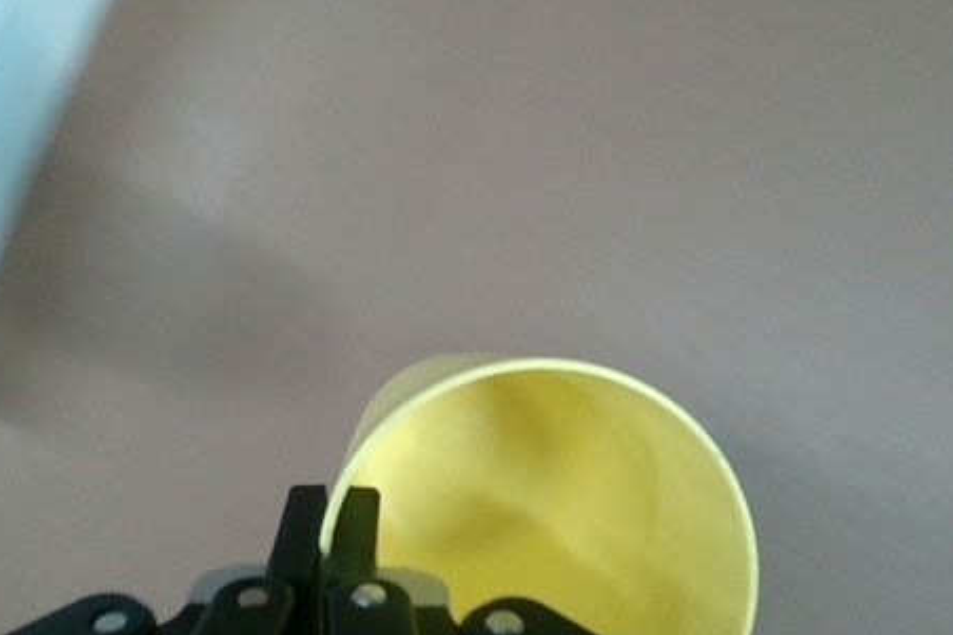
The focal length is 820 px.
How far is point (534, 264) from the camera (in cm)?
35.8
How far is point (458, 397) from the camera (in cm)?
22.9
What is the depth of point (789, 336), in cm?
35.8
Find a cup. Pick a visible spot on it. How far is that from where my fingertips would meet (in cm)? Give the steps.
Where the fingertips would meet: pixel (330, 567), depth ≈ 16.4 cm
Cup: pixel (547, 479), depth ≈ 21.4 cm
Ahead = object depth - fingertip depth = 21.4 - 16.4 = 5.0 cm
Right of the fingertips ≈ 5.4 cm
Down from the fingertips ≈ -0.4 cm
Total distance = √(ahead² + right² + down²) = √(5.0² + 5.4² + (-0.4)²) = 7.4 cm
